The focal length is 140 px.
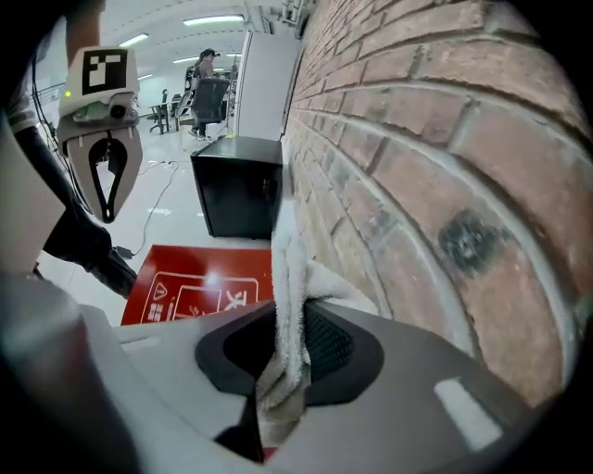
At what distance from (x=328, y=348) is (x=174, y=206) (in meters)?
1.26

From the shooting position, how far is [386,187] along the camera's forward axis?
12.6 centimetres

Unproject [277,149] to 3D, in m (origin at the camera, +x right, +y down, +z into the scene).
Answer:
(-0.088, -0.421, 0.643)

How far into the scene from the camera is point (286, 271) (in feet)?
0.34

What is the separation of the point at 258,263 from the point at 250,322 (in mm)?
95

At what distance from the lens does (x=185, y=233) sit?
75.4cm

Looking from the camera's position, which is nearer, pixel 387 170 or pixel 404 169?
pixel 404 169

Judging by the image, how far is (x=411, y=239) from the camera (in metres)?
0.10

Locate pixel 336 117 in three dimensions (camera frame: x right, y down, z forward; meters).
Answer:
(0.085, -0.237, 0.232)

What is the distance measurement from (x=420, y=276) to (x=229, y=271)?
0.18 meters

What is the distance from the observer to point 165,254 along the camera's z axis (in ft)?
0.47

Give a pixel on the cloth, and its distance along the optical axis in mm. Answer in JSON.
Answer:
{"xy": [288, 296], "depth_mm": 99}

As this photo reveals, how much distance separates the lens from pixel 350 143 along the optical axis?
19.0 cm

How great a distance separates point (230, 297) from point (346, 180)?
21.8 cm

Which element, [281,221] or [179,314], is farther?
[281,221]

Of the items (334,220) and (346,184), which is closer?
(346,184)

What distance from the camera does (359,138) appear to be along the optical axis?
0.555 feet

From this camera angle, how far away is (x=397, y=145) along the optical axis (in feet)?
0.35
